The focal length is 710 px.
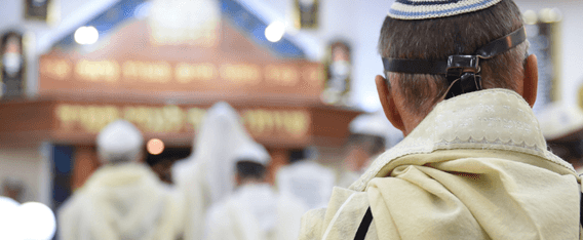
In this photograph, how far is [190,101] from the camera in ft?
34.6

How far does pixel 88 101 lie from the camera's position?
1030 cm

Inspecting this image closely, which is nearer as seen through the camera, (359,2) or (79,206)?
(79,206)

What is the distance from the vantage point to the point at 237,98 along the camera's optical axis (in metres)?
10.8

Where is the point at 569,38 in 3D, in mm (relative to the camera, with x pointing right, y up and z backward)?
(3530, 1037, -9032)

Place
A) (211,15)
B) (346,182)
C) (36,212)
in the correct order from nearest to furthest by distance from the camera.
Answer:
(346,182) < (36,212) < (211,15)

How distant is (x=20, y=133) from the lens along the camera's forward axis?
10174 mm

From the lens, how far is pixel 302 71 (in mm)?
10976

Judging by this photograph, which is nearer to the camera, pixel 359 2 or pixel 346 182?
pixel 346 182

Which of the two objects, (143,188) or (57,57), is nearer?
(143,188)

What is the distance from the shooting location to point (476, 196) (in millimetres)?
994

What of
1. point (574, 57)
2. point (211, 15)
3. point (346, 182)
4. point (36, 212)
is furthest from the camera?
point (211, 15)

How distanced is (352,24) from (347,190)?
426 inches

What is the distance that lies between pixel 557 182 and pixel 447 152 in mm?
159

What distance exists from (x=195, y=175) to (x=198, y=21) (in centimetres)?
599

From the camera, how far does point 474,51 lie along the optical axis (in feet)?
3.60

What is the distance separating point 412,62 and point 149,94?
9796 millimetres

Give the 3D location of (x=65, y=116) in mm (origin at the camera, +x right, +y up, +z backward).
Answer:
(-3294, 52, -10225)

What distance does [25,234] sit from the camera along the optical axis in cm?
388

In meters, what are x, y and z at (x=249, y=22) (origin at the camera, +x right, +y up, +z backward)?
(-0.69, 1.62, -11.68)

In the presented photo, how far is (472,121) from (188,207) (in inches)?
183

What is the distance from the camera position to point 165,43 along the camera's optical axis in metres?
11.2

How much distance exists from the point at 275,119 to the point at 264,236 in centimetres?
598
